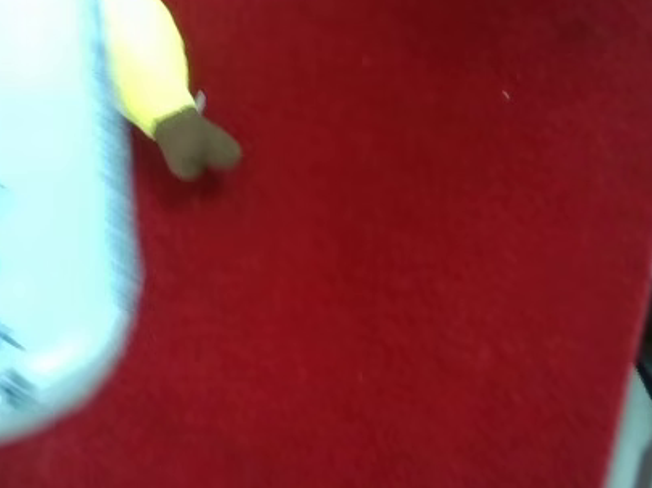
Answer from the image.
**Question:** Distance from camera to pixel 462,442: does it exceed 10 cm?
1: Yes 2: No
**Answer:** 1

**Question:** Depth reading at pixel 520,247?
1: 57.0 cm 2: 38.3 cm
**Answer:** 2

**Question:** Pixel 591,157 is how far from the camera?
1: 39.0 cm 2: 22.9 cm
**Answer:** 1

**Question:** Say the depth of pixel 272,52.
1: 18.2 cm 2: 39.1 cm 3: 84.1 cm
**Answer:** 2

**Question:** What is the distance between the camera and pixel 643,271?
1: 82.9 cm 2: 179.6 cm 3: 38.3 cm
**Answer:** 3

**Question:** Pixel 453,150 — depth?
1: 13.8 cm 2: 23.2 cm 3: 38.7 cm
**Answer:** 3

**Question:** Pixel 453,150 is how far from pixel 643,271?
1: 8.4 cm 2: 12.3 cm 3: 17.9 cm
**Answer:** 1

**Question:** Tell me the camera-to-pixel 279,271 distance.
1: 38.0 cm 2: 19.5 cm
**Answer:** 1

